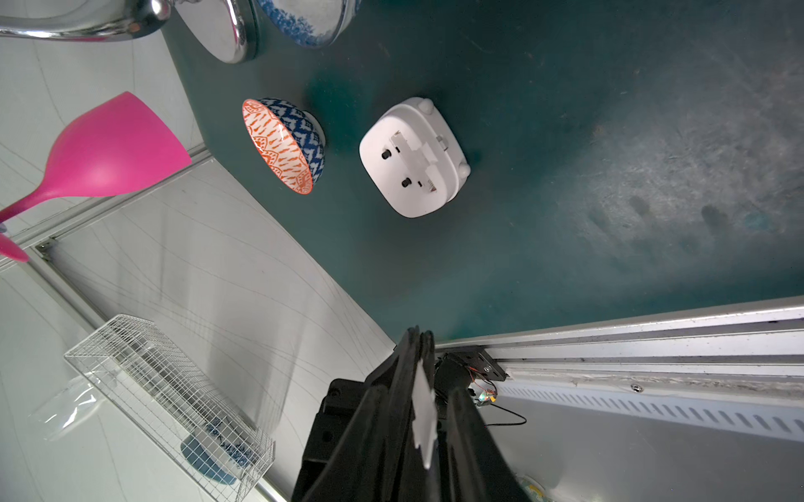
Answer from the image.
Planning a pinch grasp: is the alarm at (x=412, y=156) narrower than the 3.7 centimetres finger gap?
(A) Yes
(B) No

B

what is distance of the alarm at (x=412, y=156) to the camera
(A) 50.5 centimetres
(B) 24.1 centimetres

B

